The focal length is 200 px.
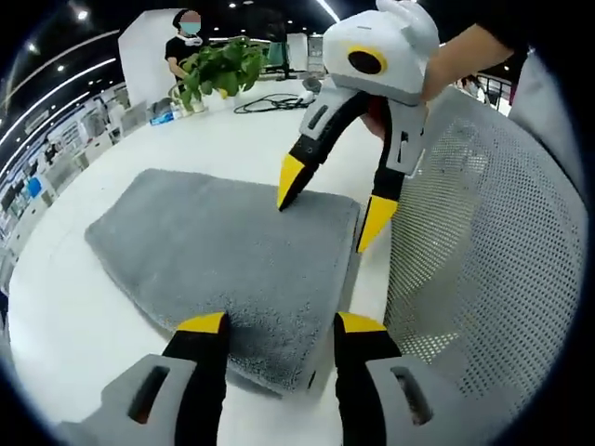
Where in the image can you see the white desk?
(56, 325)

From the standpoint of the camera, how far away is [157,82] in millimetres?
1817

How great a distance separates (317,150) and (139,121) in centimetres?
292.3

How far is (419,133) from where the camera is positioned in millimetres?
114

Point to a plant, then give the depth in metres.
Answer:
[218, 74], 0.491 metres

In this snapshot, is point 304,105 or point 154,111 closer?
point 304,105

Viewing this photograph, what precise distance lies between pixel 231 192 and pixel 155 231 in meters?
0.100

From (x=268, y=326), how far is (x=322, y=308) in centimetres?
3.7

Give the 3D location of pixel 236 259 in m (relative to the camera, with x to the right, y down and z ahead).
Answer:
(-0.042, 0.028, 0.154)

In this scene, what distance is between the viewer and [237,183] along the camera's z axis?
22.4cm

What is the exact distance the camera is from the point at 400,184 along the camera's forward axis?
127 millimetres

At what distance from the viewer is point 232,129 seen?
1.415 feet

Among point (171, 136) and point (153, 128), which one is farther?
point (153, 128)

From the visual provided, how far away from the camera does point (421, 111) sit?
10.9cm

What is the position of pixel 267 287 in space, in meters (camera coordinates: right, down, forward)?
(-0.016, 0.044, 0.135)

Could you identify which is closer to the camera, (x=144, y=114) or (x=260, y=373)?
(x=260, y=373)

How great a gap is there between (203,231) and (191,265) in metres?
0.037

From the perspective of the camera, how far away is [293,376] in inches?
3.62

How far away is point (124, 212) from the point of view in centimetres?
21.6
